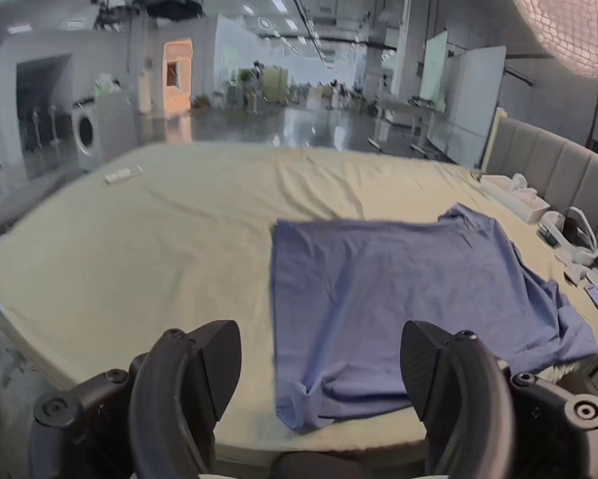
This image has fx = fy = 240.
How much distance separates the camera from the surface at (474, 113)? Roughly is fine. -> 2266 millimetres
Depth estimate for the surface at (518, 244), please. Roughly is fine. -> 494 millimetres
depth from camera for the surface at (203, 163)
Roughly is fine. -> 734 millimetres
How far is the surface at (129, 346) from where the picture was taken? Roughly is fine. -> 241 millimetres
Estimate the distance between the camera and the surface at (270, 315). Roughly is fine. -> 312 millimetres
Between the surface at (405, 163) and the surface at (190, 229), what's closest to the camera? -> The surface at (190, 229)
